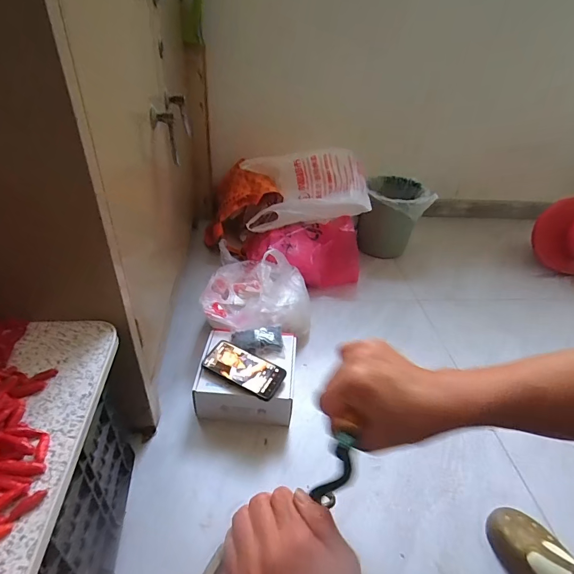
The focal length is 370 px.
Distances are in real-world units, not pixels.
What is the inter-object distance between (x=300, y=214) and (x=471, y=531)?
35.64 inches

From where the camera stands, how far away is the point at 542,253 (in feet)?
4.261

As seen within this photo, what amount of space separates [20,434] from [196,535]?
14.02 inches

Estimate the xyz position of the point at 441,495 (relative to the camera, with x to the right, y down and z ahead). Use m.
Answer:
(0.290, 0.392, 0.703)

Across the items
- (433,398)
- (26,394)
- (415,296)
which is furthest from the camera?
(415,296)

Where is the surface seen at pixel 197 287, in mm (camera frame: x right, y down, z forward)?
(-292, 1, 1222)

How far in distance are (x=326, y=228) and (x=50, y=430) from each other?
93.4 cm

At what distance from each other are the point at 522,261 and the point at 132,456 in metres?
1.585

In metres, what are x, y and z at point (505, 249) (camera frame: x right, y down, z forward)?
(0.934, -0.158, 1.603)

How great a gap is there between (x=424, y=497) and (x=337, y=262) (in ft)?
2.241

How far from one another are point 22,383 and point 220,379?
35.3cm

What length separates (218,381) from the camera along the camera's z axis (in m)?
0.751

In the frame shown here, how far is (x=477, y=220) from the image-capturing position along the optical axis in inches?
67.97

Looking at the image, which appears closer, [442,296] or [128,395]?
[128,395]

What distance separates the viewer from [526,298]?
1.238 m

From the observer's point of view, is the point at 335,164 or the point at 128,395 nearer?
the point at 128,395

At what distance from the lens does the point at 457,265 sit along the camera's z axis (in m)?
1.423

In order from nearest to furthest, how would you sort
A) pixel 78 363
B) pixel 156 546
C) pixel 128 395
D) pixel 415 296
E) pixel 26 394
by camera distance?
pixel 26 394 < pixel 78 363 < pixel 156 546 < pixel 128 395 < pixel 415 296

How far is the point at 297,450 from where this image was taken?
2.449 feet

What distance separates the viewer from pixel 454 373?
34.1 cm

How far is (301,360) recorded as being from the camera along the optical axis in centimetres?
95.5

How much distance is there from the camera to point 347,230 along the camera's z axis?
1.160 m

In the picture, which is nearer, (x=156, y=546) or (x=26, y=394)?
(x=26, y=394)
